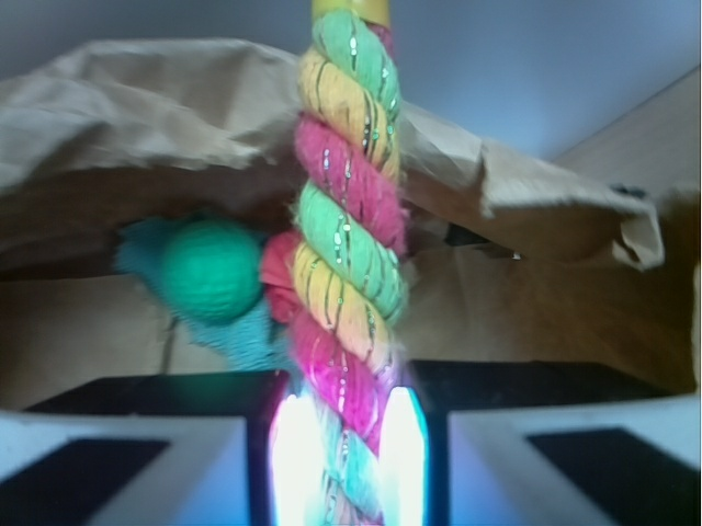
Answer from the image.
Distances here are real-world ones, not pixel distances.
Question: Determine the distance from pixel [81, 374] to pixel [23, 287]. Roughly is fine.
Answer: Roughly 2 inches.

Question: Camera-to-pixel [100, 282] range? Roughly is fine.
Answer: 6 inches.

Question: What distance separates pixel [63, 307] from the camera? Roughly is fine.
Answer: About 6 inches from the camera.

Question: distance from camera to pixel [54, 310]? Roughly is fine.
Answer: Maybe 6 inches.

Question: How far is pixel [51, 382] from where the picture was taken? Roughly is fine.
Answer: The camera is 6 inches from pixel [51, 382].

